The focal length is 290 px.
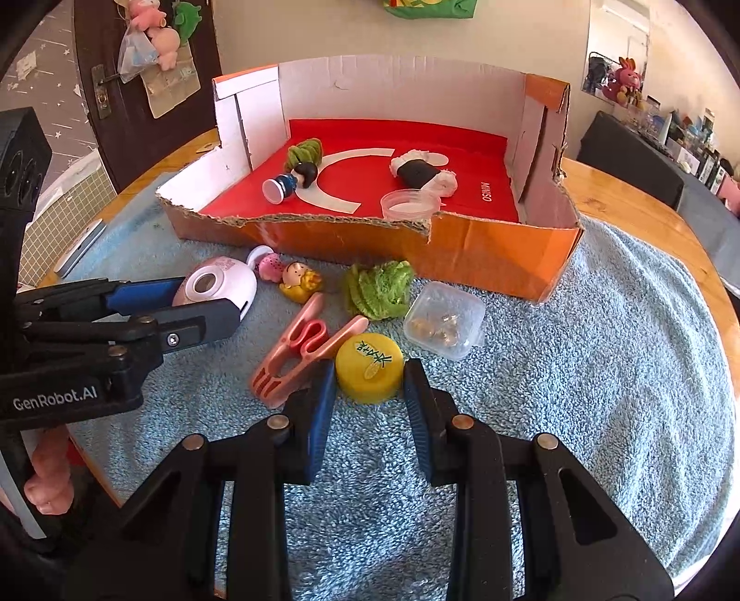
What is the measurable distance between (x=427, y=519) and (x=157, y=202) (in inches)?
14.37

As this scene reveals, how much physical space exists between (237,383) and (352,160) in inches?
9.14

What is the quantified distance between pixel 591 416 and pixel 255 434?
0.477 ft

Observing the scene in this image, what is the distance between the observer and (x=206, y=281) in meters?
0.138

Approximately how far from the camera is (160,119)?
87.7 centimetres

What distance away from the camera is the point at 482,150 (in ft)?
0.862

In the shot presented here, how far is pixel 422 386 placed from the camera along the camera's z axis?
9.6cm

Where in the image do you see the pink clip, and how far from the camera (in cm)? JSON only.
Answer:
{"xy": [301, 356], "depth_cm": 12.9}

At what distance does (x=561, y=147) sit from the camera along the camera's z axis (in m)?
0.131

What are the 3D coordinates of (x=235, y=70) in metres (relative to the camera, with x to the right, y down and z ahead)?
(-0.725, -1.227, 1.056)

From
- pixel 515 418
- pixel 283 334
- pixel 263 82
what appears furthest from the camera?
pixel 263 82

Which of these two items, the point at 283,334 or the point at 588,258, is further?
the point at 588,258

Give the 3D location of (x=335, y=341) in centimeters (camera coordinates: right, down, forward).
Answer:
(-1.5, 2.1, 12.6)

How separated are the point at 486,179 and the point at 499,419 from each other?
211 mm

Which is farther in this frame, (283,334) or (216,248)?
(216,248)

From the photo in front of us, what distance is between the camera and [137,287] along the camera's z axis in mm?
126

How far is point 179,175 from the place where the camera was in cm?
18.3

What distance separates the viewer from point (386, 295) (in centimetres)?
13.2
